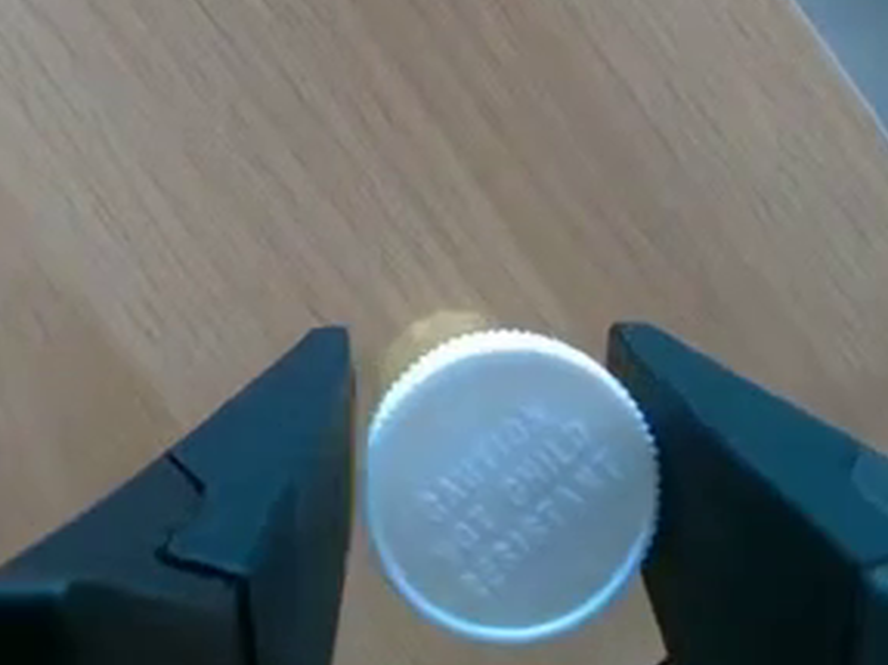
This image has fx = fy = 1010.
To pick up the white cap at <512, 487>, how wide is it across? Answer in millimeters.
About 26 mm, judging by the image.
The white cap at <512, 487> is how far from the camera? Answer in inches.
Somewhere near 3.4 in.
